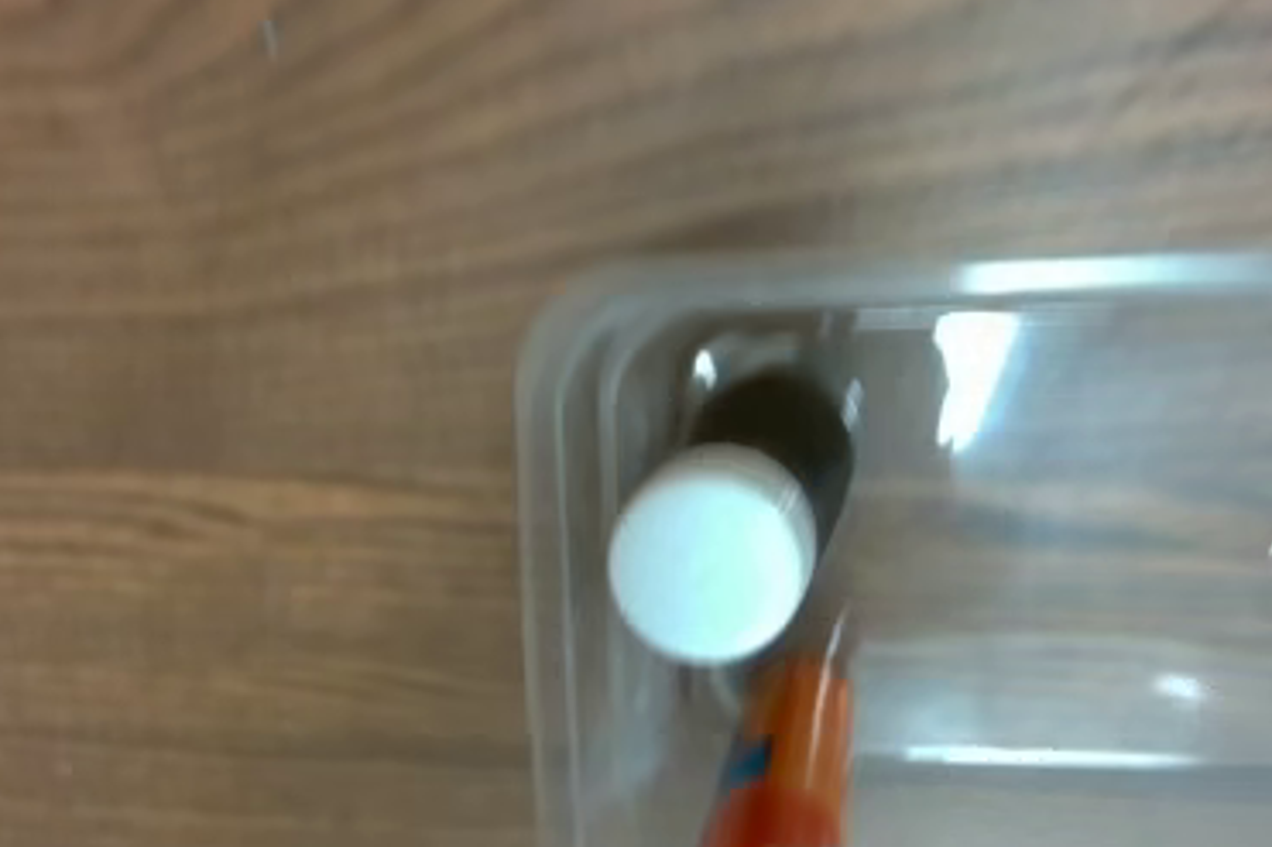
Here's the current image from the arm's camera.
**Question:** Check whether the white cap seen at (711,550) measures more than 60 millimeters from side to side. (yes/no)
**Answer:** No

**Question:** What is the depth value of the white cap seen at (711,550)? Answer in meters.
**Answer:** 0.160 meters

